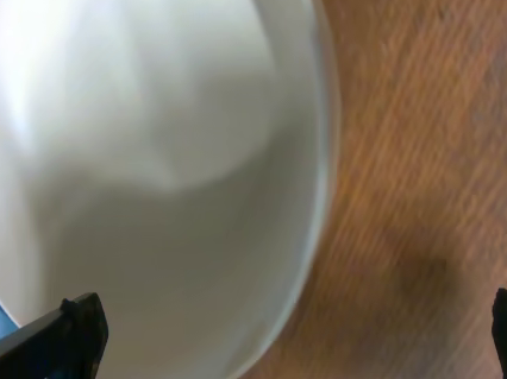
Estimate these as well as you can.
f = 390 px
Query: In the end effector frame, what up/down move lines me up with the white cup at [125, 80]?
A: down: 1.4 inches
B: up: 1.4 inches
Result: B
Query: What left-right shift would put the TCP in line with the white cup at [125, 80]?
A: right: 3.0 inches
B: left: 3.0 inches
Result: B
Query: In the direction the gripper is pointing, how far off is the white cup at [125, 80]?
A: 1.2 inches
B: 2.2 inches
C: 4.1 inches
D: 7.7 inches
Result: C
